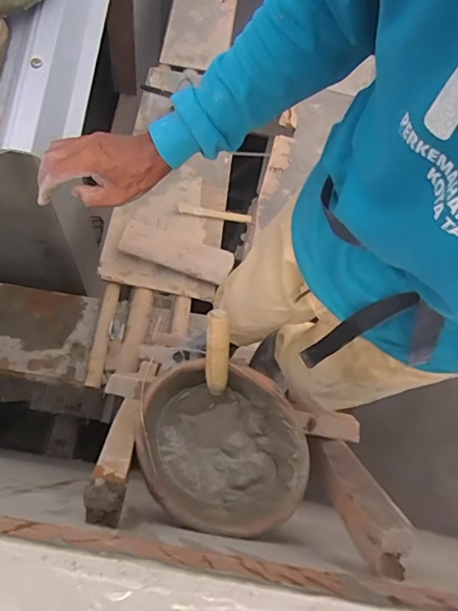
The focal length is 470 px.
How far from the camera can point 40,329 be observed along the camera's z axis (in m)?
1.78

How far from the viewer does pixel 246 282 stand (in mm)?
740

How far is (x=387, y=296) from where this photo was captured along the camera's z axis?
51.6 centimetres

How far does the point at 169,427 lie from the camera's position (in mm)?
786

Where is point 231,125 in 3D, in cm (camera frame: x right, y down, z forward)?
(0.1, -18.4, 46.5)

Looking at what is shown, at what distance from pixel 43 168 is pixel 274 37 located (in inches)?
10.40

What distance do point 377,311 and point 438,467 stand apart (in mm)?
1330

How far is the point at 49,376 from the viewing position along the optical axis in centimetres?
177.2

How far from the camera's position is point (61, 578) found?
282mm

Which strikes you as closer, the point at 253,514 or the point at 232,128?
the point at 232,128

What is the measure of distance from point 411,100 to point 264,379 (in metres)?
0.52

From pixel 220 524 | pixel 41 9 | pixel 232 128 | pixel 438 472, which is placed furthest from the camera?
pixel 438 472

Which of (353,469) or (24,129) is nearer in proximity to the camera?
(24,129)

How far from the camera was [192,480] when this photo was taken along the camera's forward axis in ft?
2.59

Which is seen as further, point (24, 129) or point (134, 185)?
point (24, 129)

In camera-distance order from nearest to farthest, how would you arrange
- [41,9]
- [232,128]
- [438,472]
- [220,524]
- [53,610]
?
[53,610] < [232,128] < [41,9] < [220,524] < [438,472]

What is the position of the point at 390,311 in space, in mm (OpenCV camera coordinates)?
(159, 3, 500)

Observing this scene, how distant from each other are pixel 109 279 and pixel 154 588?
160.1 cm

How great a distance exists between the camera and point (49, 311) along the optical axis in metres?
1.80

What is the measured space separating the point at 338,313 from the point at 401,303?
0.298 feet

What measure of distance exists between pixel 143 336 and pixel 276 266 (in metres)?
1.24

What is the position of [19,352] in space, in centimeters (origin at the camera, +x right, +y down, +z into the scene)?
(-79.0, 17.1, 174.1)

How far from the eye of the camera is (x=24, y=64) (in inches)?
21.60
